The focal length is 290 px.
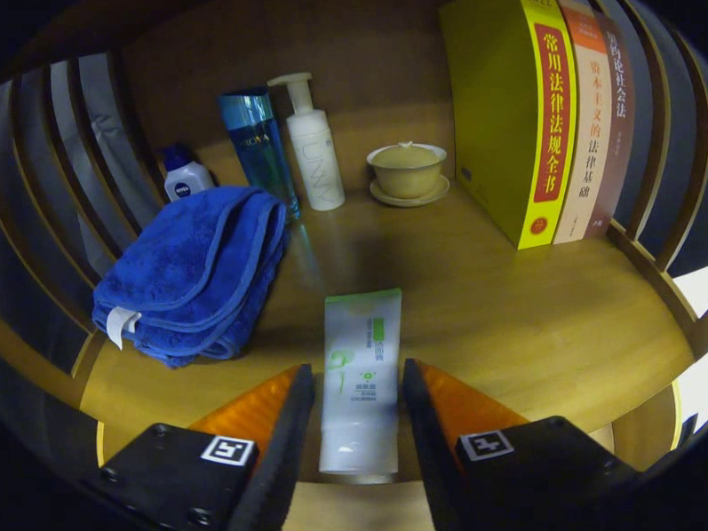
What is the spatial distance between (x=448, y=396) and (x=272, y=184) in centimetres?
27.9

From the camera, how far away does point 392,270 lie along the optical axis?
24.6 centimetres

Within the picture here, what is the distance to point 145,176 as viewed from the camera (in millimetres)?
306

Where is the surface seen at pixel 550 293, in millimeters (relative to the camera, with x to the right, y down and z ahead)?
(153, 27, 190)

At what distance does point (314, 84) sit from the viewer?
26.5cm

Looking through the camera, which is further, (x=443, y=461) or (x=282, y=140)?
(x=282, y=140)

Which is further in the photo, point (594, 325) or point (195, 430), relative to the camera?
point (594, 325)

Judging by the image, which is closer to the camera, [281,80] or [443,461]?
[443,461]

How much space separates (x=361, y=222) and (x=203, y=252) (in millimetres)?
175

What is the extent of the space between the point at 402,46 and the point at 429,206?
0.724 ft

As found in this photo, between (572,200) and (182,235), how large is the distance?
32.3 centimetres

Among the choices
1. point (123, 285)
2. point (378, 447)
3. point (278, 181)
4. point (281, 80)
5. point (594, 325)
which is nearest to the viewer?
point (378, 447)

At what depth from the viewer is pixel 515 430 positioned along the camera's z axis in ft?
0.22

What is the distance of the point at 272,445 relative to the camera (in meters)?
0.08

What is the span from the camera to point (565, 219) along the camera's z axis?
20.7 centimetres

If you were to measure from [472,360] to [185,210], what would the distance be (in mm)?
271

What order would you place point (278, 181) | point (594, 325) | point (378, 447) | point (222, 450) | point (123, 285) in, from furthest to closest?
point (278, 181) > point (123, 285) > point (594, 325) > point (378, 447) > point (222, 450)

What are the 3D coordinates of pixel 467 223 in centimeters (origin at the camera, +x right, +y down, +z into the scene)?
(11.7, -4.9, 28.0)

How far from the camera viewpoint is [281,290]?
247 millimetres

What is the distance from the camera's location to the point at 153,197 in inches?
12.84

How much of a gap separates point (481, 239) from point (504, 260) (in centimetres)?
3.8

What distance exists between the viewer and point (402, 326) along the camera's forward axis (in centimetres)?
20.0

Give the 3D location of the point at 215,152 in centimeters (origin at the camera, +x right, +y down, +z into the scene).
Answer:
(-17.9, -16.5, 31.8)
